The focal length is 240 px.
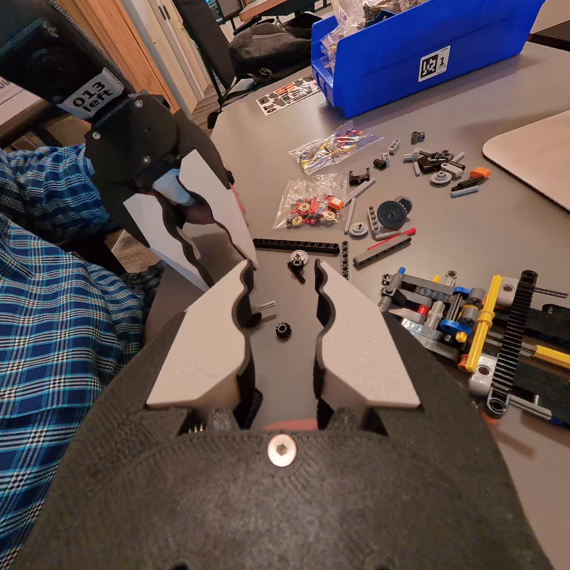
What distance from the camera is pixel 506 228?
20.0cm

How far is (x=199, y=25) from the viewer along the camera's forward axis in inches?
34.02

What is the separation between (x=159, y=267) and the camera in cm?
41.3

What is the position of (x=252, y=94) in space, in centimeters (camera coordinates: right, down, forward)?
(-9.2, -54.6, 68.5)

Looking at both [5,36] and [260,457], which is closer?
[260,457]

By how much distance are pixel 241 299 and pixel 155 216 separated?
133 millimetres

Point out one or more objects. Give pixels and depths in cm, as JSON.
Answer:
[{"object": "light board", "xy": [536, 160], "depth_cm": 22.8}, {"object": "blue bin", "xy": [416, 52], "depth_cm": 34.2}]

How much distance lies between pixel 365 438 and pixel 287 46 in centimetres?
92.4

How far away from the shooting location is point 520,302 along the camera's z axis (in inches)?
5.88

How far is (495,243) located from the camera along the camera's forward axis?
0.640 ft

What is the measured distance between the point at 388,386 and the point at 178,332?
0.07 meters

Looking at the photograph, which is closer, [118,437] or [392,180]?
[118,437]

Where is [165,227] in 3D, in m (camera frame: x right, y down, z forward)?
(-0.093, -0.045, 0.186)

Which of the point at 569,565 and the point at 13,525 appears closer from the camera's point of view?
the point at 569,565

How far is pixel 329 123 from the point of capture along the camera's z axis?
1.382 ft

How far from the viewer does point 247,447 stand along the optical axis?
5.0 cm

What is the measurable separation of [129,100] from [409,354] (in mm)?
246

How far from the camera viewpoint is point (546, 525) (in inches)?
4.24
